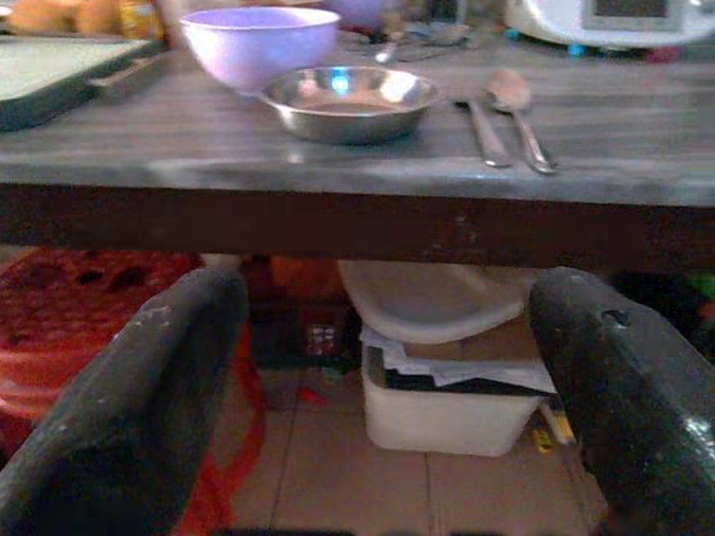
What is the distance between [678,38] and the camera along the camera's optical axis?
59.5 cm

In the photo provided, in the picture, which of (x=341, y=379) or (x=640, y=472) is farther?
(x=341, y=379)

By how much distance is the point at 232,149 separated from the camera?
0.32 m

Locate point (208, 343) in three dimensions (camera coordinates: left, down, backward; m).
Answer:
(0.027, 0.013, -0.079)

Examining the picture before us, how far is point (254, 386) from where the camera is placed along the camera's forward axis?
897mm

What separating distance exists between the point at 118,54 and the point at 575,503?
1014 millimetres

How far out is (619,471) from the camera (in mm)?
69

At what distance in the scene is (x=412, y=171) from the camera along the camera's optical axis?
0.30m

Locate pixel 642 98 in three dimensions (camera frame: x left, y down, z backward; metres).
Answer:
(-0.275, -0.168, -0.448)

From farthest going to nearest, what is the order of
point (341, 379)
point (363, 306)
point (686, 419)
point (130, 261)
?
point (341, 379), point (363, 306), point (130, 261), point (686, 419)

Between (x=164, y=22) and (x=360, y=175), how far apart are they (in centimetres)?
43.5

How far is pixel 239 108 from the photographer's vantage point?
1.267 feet

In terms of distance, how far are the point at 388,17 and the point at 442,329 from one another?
19.93 inches

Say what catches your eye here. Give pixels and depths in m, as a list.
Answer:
- dish [348,102]: 0.388 m

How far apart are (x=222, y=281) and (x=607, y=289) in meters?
0.07

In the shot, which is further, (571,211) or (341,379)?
(341,379)

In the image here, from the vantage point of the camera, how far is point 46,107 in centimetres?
36.5

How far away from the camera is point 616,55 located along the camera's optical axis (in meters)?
0.60
